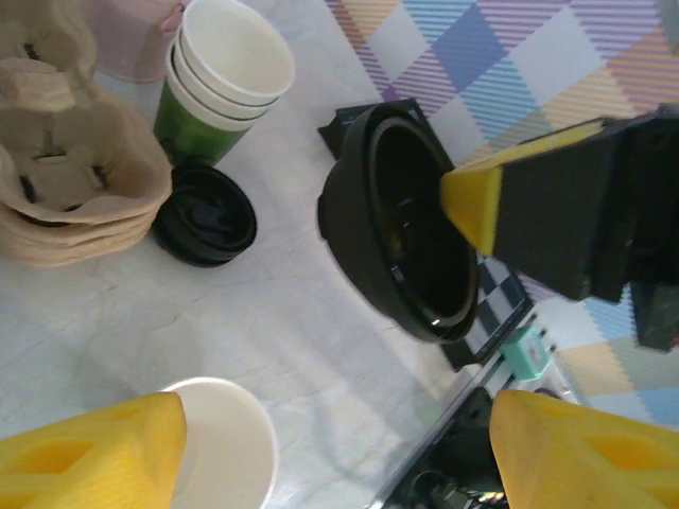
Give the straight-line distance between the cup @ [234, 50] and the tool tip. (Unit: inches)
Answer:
12.3
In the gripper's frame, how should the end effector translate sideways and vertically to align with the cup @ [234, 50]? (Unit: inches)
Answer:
left by 3.0, then up by 2.9
